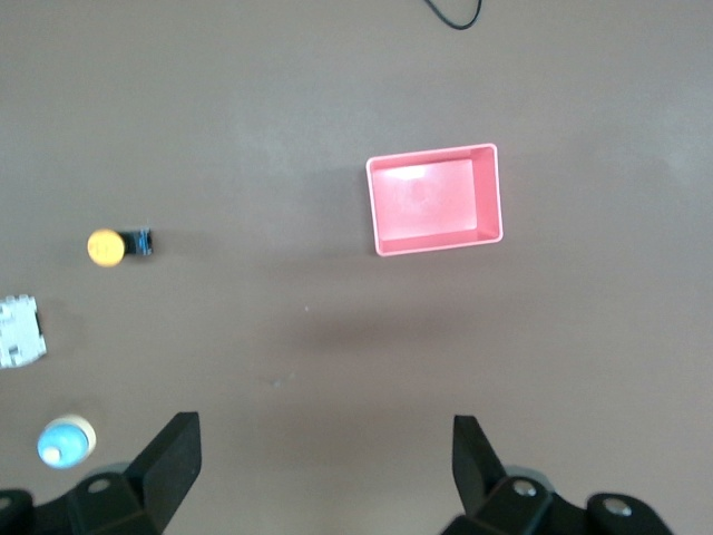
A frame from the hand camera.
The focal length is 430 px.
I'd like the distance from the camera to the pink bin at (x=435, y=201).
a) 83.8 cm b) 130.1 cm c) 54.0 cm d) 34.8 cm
c
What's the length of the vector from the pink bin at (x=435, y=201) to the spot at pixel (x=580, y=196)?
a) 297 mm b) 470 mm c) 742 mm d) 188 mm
d
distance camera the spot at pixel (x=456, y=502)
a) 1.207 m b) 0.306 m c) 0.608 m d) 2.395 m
c
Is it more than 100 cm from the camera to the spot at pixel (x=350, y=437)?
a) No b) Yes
a
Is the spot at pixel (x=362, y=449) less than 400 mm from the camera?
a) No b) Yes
a
